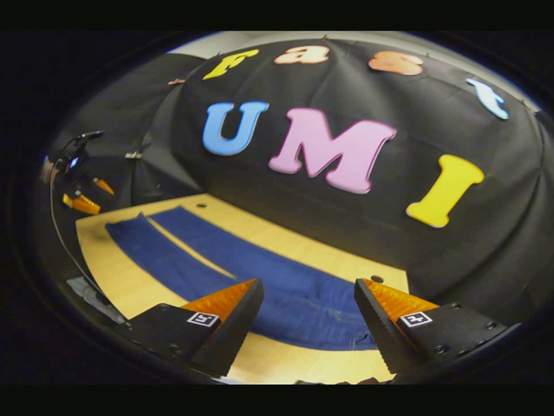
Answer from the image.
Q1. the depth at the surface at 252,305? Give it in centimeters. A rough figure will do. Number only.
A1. 11

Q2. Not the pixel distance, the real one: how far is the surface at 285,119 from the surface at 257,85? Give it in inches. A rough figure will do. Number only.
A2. 8

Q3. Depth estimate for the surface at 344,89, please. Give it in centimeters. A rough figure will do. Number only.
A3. 42

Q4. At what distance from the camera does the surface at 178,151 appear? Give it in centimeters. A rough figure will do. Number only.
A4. 76

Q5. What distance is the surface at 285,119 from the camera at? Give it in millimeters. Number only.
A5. 519

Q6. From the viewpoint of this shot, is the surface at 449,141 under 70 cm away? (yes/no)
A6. yes

